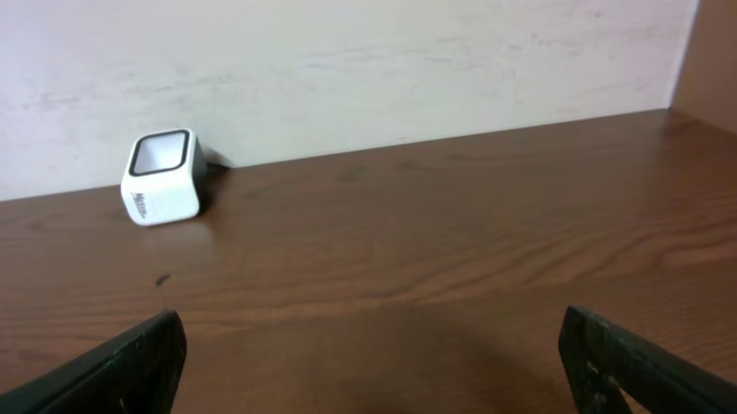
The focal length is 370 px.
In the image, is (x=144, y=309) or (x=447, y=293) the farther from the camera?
(x=144, y=309)

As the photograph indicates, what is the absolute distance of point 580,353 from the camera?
0.283ft

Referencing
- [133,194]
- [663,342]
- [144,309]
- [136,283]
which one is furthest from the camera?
[133,194]

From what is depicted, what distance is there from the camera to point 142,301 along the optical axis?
361 mm

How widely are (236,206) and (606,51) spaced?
1.931 feet

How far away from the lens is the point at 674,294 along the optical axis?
0.966 ft

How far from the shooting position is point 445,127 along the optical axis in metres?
0.601

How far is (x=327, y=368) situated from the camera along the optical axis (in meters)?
0.275

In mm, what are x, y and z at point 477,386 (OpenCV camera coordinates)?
(75, 122, 249)

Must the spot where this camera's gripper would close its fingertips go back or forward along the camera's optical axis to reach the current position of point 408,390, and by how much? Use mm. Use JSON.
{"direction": "forward", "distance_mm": 158}

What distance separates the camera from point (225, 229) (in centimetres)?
45.4

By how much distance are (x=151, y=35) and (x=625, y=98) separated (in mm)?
722

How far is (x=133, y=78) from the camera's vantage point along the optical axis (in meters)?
0.531

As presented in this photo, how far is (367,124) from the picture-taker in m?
0.590

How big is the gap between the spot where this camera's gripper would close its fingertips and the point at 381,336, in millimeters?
210

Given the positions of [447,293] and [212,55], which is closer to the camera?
[447,293]

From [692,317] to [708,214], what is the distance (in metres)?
0.162

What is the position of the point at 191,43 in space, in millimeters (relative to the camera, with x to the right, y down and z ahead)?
(-239, -225, 513)

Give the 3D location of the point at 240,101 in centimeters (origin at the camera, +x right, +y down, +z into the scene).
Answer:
(-18.7, -15.5, 55.8)

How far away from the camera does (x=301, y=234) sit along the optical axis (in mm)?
428

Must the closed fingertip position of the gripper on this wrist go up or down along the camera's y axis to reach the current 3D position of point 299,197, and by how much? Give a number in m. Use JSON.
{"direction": "up", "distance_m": 0.046}

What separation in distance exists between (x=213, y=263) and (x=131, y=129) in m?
0.312

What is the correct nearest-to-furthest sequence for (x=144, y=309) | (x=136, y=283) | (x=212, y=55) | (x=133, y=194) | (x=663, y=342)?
(x=663, y=342) < (x=144, y=309) < (x=136, y=283) < (x=133, y=194) < (x=212, y=55)

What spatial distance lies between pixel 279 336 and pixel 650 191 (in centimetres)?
42.7

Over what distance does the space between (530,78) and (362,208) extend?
34.4cm

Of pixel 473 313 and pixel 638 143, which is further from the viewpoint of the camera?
pixel 638 143

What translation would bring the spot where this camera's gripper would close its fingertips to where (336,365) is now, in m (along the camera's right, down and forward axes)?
(-0.021, 0.084, 0.182)
